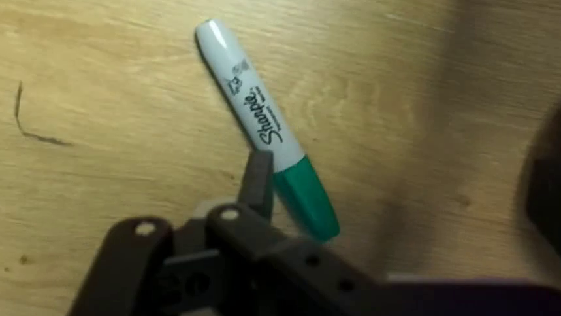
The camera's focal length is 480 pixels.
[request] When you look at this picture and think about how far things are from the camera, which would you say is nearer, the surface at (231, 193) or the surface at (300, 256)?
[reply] the surface at (300, 256)
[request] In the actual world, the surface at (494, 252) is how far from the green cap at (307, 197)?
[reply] 13.6 centimetres
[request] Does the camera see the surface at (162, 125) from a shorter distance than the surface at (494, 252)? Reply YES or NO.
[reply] YES
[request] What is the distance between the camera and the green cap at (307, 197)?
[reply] 27.1 centimetres
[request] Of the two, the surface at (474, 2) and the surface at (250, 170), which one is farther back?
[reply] the surface at (474, 2)
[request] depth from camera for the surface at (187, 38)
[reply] 25.7 centimetres
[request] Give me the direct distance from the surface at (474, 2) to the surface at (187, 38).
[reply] 16.3 centimetres
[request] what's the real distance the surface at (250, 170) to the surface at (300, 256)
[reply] 5.4 centimetres
